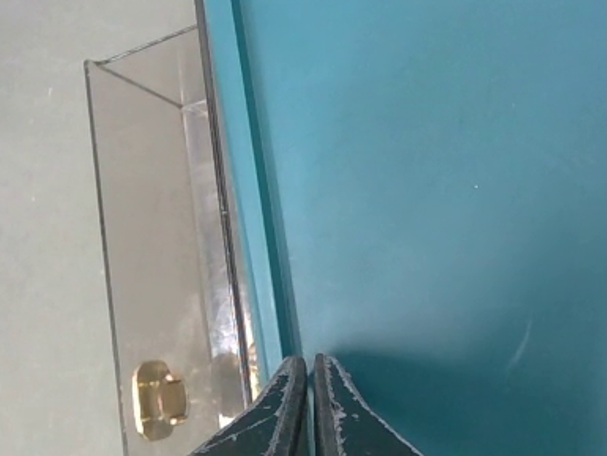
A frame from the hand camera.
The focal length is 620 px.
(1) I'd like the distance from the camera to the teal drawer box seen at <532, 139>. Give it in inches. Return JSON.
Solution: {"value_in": 5.1}
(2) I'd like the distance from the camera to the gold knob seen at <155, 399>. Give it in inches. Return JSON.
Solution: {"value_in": 11.6}
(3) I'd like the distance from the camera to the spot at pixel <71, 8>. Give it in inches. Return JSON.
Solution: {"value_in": 16.1}
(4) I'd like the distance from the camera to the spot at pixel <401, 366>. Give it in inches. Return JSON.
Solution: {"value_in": 5.3}
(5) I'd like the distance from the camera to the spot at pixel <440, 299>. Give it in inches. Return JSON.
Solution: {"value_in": 5.2}
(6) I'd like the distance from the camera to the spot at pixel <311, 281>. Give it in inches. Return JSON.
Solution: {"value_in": 5.7}
